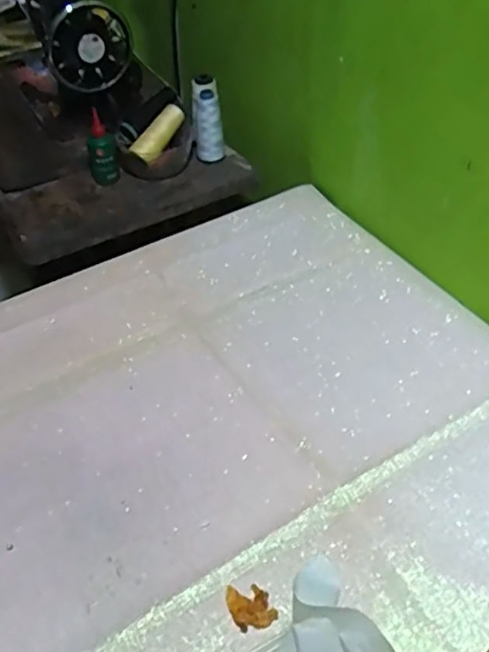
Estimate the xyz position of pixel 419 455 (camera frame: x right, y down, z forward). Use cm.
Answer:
(16.7, 12.3, 60.5)

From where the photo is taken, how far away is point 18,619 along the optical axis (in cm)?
50.6

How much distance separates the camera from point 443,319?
2.339 feet

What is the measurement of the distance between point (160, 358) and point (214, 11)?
0.603 m

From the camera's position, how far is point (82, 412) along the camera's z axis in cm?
65.4

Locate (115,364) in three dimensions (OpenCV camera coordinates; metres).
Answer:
(-0.148, 0.044, 0.702)

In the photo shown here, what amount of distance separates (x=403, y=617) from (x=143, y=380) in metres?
0.339

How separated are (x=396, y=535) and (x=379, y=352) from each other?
0.207m

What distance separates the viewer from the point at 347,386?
0.667 metres

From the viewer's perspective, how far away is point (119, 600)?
20.54 inches

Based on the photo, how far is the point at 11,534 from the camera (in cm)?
56.1

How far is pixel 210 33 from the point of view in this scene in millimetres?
977

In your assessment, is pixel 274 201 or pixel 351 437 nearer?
pixel 351 437

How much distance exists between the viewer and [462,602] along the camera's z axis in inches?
20.27

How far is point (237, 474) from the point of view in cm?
60.0

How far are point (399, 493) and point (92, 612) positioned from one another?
286 millimetres

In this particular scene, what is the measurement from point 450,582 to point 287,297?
1.166 ft

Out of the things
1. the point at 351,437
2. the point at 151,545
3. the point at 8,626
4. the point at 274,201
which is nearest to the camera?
the point at 8,626

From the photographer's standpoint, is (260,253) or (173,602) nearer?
(173,602)

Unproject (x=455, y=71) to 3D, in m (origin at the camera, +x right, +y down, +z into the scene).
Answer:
(0.210, -0.254, 0.606)

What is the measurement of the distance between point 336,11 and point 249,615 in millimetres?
658

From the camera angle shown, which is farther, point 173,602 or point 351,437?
point 351,437

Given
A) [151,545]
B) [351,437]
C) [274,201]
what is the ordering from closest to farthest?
[151,545] → [351,437] → [274,201]
